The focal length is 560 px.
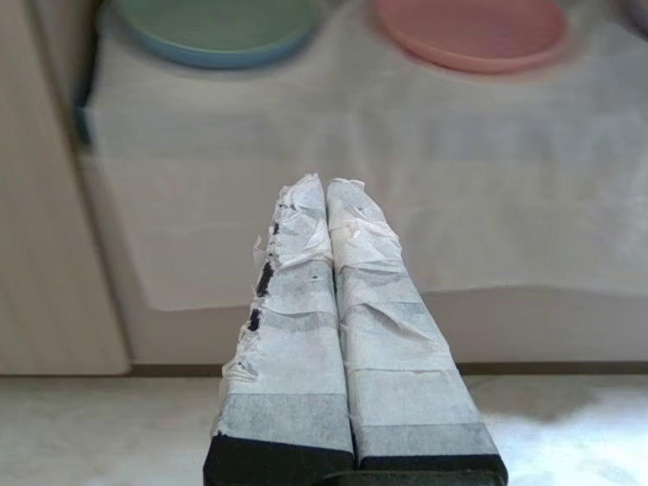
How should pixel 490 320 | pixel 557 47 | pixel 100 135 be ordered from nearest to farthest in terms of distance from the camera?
pixel 100 135
pixel 557 47
pixel 490 320

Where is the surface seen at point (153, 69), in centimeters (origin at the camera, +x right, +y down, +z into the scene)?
(-15.6, -15.8, 49.4)

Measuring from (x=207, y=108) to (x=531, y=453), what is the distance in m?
0.622

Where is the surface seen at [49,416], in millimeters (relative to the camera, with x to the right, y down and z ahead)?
(-379, 239, 741)

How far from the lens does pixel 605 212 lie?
58.6 centimetres

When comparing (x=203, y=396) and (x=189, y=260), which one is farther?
(x=203, y=396)

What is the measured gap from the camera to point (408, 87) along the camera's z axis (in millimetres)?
529

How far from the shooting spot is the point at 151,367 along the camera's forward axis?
77.2 centimetres

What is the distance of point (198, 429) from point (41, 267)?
0.315 meters

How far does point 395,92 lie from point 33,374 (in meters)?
0.600

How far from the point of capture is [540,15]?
2.002 ft

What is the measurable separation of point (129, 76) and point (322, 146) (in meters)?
0.188

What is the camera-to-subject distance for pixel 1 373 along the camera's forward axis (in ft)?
2.367

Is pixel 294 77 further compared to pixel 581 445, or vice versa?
pixel 581 445

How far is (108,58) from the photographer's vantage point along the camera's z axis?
0.500m

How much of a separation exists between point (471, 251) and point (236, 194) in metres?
0.258

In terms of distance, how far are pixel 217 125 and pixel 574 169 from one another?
34.7 cm

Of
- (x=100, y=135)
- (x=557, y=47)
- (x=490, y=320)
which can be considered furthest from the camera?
(x=490, y=320)

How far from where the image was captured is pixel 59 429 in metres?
0.731

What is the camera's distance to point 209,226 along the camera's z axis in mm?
571

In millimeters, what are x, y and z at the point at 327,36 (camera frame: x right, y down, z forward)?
(3, -208, 560)

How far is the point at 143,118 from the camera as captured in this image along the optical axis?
48.9 cm
